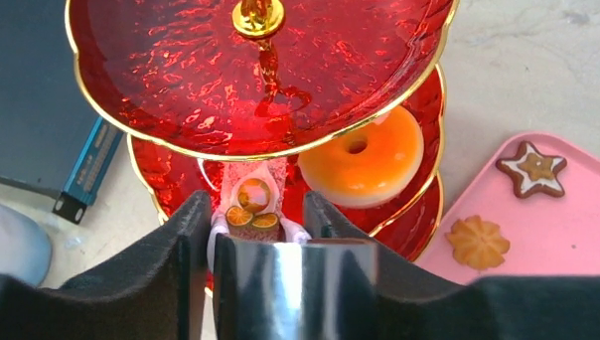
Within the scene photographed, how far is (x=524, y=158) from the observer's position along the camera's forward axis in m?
0.370

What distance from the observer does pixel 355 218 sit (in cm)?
23.9

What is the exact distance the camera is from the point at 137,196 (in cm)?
41.3

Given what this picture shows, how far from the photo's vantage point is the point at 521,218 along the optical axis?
14.26 inches

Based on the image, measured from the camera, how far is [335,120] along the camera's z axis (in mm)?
152

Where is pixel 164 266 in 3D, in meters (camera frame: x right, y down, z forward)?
(-0.026, 0.018, 0.081)

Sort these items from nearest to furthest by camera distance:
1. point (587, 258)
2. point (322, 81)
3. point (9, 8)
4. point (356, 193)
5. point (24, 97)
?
point (322, 81) < point (356, 193) < point (587, 258) < point (24, 97) < point (9, 8)

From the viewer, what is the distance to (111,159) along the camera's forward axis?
430 millimetres

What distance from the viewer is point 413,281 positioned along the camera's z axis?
0.075m

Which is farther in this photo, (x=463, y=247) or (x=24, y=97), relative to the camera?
(x=24, y=97)

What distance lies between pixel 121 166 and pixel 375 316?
41.5 cm

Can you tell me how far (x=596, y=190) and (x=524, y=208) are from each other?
0.190ft

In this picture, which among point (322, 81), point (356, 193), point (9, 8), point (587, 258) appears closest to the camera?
point (322, 81)

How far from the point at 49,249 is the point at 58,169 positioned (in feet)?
0.253

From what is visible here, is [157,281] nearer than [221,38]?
Yes

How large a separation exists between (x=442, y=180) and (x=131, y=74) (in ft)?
0.956

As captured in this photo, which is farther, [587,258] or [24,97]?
[24,97]

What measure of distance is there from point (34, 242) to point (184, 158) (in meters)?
0.202

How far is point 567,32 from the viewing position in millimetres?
429

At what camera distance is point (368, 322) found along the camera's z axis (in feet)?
0.213

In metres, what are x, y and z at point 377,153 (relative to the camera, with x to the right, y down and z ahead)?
(0.042, -0.009, 0.241)

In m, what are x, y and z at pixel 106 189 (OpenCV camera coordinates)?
(-0.195, 0.020, 0.419)

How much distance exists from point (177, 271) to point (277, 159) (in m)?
0.077
